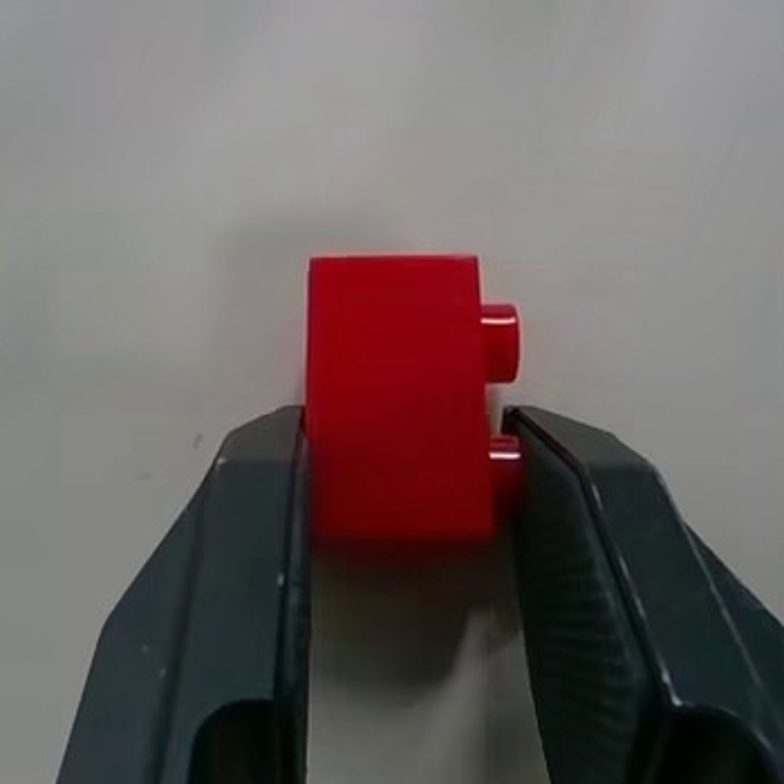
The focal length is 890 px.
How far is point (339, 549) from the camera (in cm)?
8.8
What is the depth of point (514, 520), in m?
0.09
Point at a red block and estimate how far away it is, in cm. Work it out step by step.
Location: (408, 346)
Endpoints: (412, 256), (412, 540)
Size in pixels = 540 - 256 = 284 px
Actual size: about 3.1 cm
Depth = focal length * actual size / size in pixels = 890 * 3.1 / 284 = 9.7 cm
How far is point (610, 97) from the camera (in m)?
0.12
